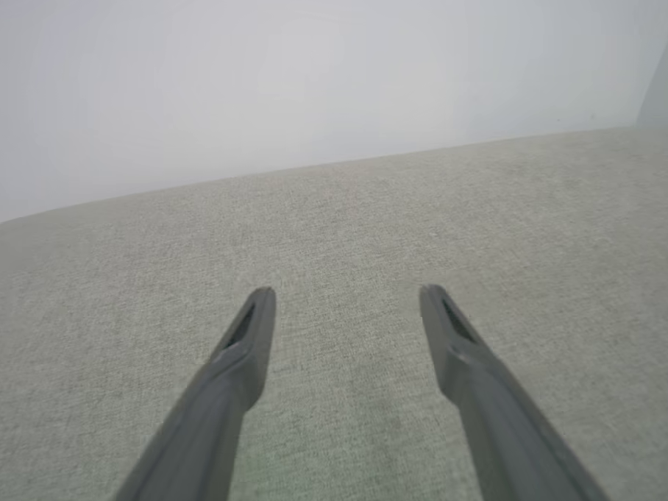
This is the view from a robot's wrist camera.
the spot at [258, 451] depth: 6.1 inches
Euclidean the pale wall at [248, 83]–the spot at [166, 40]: 4.0 inches
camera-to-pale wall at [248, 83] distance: 18.4 inches
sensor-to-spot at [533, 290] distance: 8.0 inches
